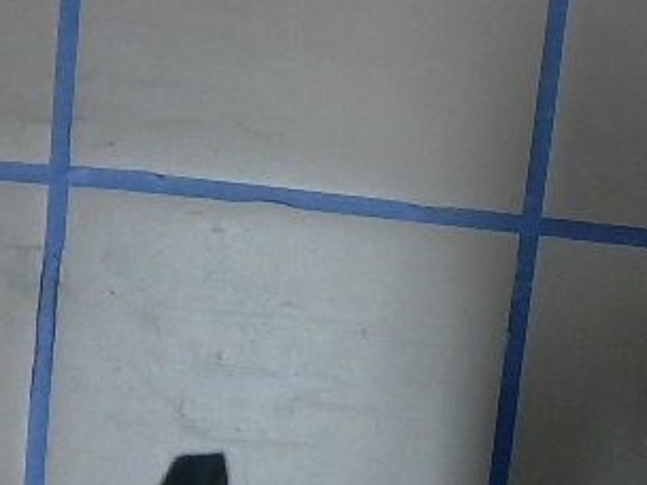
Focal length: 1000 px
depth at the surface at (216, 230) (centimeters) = 51
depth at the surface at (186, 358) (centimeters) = 51
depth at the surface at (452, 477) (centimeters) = 51
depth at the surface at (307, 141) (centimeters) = 50
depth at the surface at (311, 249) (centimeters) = 50
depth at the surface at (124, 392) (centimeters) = 52
